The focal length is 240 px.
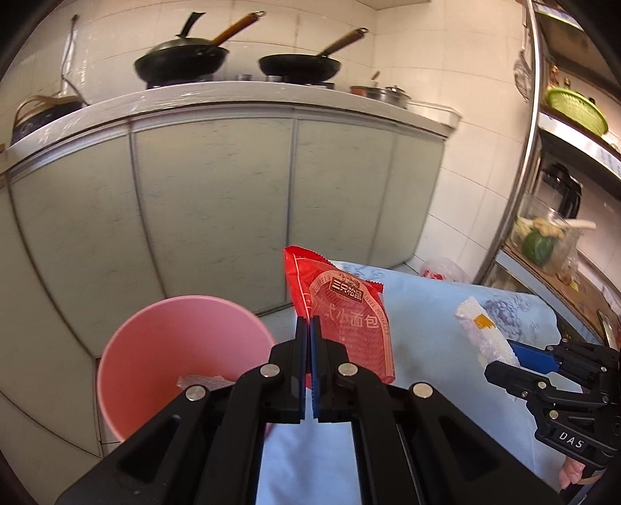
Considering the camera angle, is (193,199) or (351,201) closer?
(193,199)

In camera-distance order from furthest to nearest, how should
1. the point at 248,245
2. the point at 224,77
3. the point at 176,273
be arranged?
the point at 224,77 > the point at 248,245 > the point at 176,273

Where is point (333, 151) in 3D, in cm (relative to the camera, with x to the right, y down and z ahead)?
(7.3, -32.3, 63.9)

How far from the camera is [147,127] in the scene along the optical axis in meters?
0.358

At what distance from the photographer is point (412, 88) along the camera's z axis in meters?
0.892

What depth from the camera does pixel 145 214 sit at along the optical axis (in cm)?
46.0

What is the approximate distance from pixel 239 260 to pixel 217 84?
18.85 inches

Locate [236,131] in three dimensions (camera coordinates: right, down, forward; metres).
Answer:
(-0.167, -0.303, 0.475)

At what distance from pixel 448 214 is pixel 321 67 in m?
0.848

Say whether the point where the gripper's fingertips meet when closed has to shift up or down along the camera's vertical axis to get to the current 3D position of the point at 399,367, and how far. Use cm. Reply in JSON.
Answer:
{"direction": "down", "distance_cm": 8.8}

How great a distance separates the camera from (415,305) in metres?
0.333

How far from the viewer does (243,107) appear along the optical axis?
448 millimetres

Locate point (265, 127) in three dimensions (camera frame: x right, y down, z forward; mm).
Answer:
(-104, -325, 505)

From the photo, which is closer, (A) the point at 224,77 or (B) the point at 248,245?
(B) the point at 248,245

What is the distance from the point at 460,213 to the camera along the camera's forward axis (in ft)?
3.057

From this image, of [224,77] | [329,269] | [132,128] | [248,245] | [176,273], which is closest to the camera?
[329,269]

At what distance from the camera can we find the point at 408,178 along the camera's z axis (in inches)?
34.29

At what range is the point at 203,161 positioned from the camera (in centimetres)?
47.6

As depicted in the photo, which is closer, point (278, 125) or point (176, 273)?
point (278, 125)

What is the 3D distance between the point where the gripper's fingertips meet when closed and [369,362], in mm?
45

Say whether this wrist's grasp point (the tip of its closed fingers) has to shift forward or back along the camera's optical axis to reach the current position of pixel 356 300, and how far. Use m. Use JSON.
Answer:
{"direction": "forward", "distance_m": 0.027}

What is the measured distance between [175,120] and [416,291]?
576 millimetres

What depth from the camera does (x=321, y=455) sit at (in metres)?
0.163

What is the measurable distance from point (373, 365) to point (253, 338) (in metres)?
0.187

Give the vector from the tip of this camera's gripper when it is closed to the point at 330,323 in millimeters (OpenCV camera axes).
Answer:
(13, 0, 5)

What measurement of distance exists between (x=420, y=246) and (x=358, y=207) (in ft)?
1.883

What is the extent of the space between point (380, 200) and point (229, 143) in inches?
23.11
